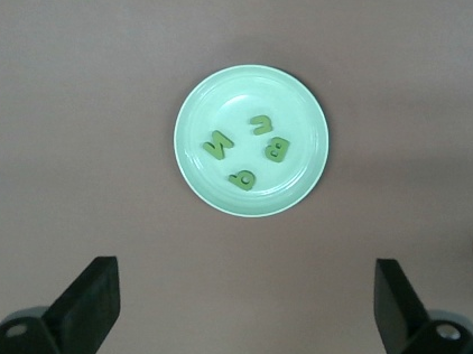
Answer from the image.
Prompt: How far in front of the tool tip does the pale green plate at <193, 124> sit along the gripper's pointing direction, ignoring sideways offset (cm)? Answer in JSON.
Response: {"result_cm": 41.3}

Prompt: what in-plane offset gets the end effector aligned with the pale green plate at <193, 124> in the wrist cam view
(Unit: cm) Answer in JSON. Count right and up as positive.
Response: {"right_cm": -9.6, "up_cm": 1.8}

